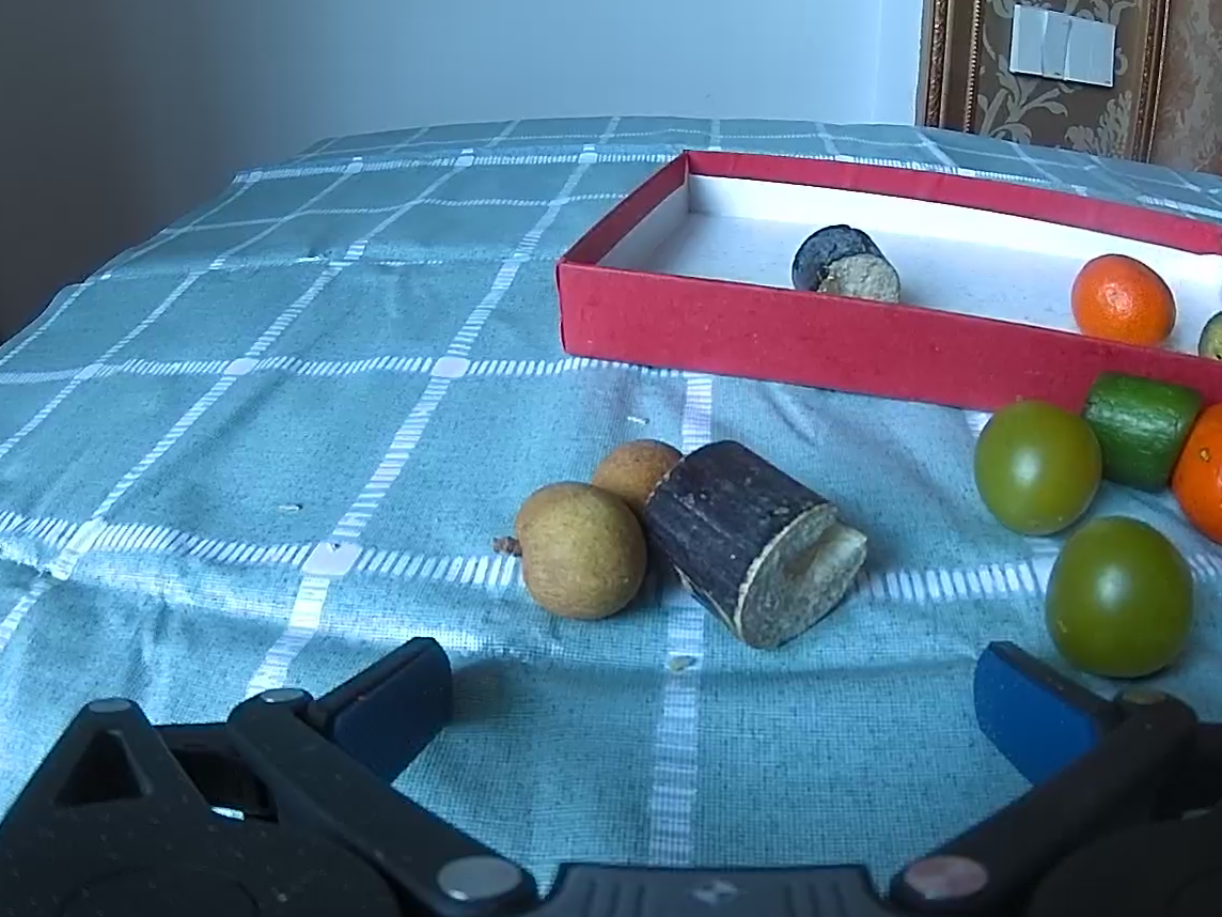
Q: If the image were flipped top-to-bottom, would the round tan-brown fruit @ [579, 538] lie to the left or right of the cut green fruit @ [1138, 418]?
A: left
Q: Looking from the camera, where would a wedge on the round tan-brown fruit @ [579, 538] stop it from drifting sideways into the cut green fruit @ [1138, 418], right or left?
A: right
